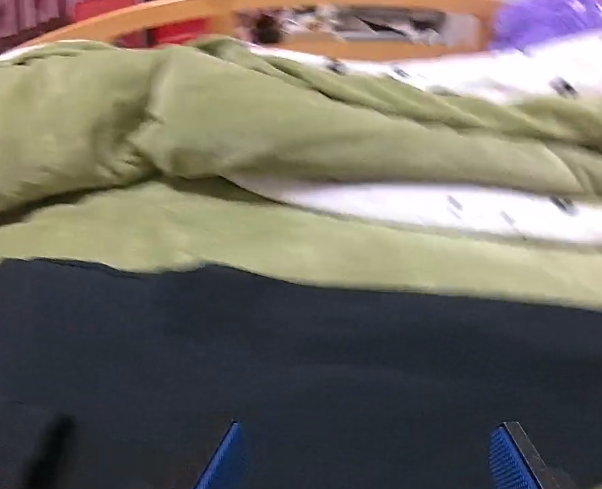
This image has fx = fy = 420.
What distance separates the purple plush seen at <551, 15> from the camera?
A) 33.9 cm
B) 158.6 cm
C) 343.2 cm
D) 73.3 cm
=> D)
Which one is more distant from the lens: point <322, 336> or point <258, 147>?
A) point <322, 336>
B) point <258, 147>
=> B)
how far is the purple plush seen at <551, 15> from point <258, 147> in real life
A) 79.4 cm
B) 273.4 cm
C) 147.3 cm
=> A)
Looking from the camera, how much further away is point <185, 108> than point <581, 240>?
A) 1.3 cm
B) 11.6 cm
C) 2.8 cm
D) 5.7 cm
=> B)
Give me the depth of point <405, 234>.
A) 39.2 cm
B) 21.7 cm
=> A)
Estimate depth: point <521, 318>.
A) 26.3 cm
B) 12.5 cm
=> A)
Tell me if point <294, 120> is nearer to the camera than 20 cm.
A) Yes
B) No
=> B)
